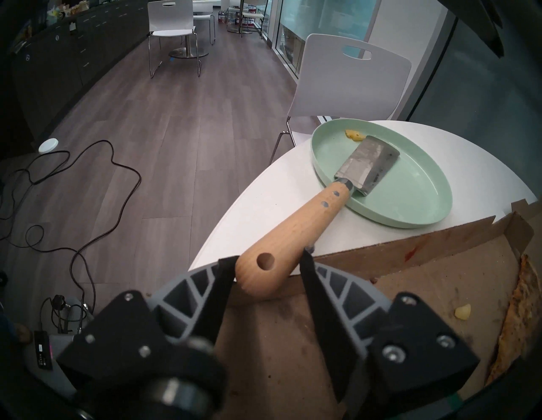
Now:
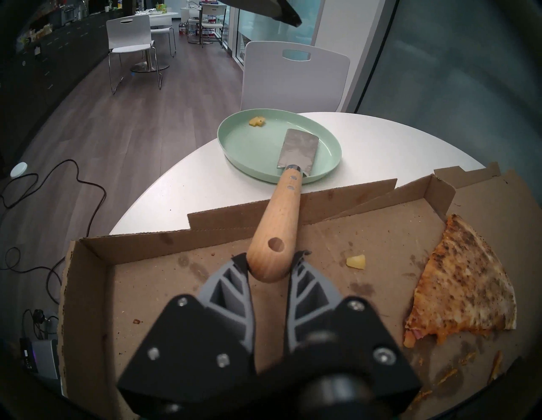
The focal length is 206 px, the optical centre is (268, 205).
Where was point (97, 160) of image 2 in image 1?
[133, 144]
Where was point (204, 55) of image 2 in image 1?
[243, 45]
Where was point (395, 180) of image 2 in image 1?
[493, 218]
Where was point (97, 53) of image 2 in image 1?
[135, 34]
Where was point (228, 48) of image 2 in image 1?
[268, 40]
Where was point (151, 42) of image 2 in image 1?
[193, 27]
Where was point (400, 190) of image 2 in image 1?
[493, 227]
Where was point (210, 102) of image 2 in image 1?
[249, 93]
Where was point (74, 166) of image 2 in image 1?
[109, 148]
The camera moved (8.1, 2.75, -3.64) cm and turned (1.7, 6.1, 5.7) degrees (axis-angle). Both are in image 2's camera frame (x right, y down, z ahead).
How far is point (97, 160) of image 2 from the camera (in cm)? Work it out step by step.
Same point in image 1: (133, 144)
Lens distortion: too large to triangulate
Depth by eye ~ 131.1 cm
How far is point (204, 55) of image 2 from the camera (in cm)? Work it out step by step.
Same point in image 1: (243, 45)
Lens distortion: too large to triangulate
Depth by eye ~ 333.0 cm
